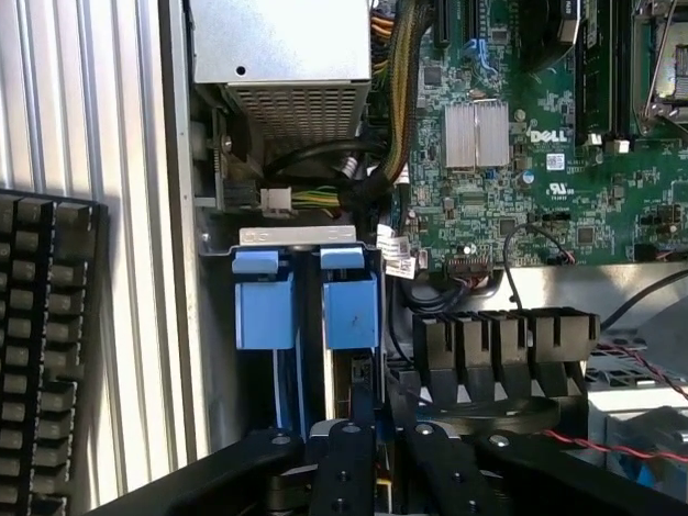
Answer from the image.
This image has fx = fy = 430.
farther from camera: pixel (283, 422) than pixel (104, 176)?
Nope.

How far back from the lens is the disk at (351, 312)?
Approx. 6.7 inches.

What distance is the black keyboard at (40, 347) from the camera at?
Approx. 11.5 inches.

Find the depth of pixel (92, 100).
Approx. 12.4 inches.

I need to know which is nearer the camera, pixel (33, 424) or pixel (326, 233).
Pixel (326, 233).

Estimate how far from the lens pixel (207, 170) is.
Approx. 6.7 inches.

